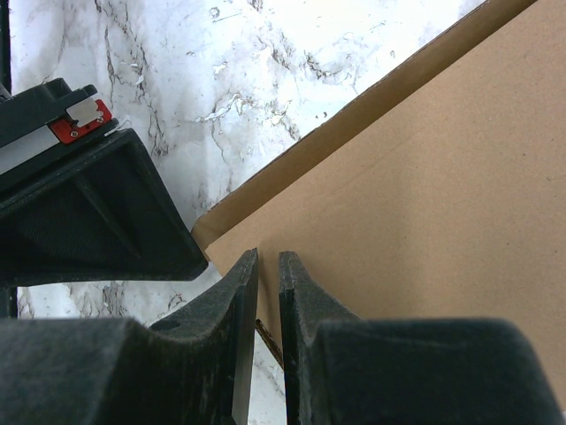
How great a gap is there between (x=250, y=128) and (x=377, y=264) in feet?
0.321

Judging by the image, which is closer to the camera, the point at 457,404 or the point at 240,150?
the point at 457,404

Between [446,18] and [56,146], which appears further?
[446,18]

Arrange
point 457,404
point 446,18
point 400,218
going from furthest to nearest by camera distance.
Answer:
point 446,18 > point 400,218 > point 457,404

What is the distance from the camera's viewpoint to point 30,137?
111 millimetres

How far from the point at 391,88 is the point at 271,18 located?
0.245ft

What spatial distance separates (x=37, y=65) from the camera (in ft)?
0.723

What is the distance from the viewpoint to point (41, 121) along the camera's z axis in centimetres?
10.7

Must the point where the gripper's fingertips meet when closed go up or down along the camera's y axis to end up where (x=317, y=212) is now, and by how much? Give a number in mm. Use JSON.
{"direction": "up", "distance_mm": 19}

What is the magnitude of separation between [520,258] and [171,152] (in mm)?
176

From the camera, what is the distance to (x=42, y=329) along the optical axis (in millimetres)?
33

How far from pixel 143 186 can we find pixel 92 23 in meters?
0.136

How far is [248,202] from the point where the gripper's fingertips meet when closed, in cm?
3.7

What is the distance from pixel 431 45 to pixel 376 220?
85mm

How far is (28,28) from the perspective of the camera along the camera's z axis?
22.0 cm

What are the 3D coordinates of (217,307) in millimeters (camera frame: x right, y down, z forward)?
(-17, 23, 86)

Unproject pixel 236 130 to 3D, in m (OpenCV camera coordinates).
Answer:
(-0.026, -0.045, 0.189)

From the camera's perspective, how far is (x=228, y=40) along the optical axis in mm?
187

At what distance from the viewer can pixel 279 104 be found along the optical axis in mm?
182

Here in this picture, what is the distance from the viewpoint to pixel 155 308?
0.684ft

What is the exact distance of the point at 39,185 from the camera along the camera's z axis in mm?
113

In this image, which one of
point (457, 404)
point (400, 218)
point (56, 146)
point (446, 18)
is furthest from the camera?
point (446, 18)

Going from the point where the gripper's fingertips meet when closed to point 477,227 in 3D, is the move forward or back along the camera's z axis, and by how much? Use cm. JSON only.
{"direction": "back", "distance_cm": 2.0}

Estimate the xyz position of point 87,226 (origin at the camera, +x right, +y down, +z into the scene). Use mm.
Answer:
(-76, 5, 132)

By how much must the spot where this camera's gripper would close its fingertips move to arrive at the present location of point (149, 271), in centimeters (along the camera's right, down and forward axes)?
(-5.3, 0.7, 0.4)

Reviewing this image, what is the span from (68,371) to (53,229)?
0.375 ft
